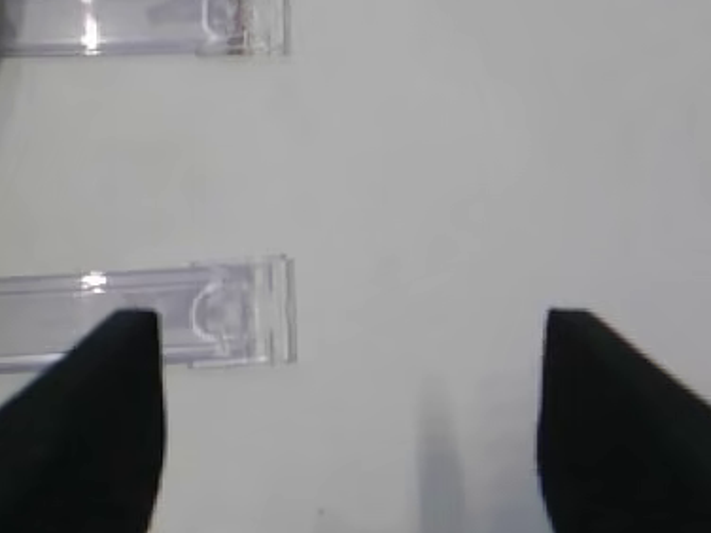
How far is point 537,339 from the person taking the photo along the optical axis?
341 millimetres

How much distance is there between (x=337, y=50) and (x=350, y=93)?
21 millimetres

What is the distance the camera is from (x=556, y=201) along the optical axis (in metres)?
0.36

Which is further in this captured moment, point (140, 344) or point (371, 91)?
point (371, 91)

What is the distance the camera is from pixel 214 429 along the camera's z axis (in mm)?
330

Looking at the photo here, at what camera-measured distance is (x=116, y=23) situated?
37.5 cm

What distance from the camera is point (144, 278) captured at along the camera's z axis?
346mm

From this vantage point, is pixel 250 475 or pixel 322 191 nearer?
pixel 250 475

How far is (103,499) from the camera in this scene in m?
0.10

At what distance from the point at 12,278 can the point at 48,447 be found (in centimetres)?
27.7

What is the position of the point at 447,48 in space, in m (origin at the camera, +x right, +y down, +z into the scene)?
(0.038, -0.090, 0.375)

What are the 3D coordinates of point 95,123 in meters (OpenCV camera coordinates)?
(-0.103, -0.057, 0.363)

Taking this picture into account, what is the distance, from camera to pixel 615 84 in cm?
37.1

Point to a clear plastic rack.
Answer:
(27, 320)

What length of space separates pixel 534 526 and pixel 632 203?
12.6 cm

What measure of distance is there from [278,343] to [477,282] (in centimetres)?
7.7

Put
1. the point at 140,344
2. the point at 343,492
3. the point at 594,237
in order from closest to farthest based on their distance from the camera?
the point at 140,344 < the point at 343,492 < the point at 594,237

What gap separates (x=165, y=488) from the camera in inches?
12.79
